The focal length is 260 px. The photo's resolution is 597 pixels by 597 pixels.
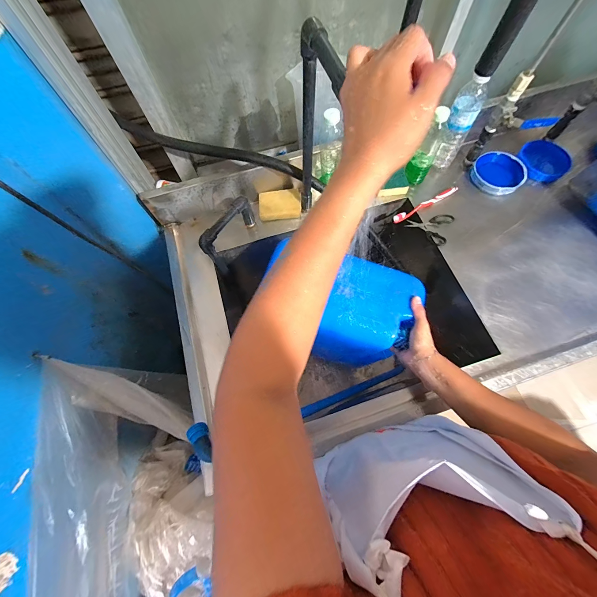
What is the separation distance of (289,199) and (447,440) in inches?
22.54

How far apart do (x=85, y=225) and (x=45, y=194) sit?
104 mm

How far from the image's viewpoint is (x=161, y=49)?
489mm

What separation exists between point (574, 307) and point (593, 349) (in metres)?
0.094

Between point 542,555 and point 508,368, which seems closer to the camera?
point 542,555

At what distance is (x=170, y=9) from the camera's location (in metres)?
0.449

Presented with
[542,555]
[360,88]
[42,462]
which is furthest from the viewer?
[42,462]

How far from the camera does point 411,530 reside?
19.3 centimetres

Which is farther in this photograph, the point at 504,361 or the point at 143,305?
the point at 143,305

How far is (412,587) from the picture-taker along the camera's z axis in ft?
0.526

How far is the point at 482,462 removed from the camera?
24.7cm

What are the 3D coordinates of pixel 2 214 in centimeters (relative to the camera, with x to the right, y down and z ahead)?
(-49.9, -14.2, 44.5)

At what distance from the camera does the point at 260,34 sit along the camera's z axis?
512 millimetres

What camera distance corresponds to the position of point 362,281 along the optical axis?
51.9 centimetres

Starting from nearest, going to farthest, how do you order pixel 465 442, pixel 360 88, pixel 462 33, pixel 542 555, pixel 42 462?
pixel 542 555
pixel 360 88
pixel 465 442
pixel 42 462
pixel 462 33

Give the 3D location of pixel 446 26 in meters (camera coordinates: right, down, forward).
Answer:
(0.314, -0.578, 0.561)

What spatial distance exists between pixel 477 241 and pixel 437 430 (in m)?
0.498

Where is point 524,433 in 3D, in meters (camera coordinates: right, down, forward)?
(0.311, 0.186, 0.363)

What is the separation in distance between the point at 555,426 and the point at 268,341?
0.414 meters

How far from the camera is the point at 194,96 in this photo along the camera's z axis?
573 millimetres

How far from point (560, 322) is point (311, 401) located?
66.5 centimetres

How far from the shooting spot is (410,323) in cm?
49.5

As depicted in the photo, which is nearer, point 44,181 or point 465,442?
point 465,442
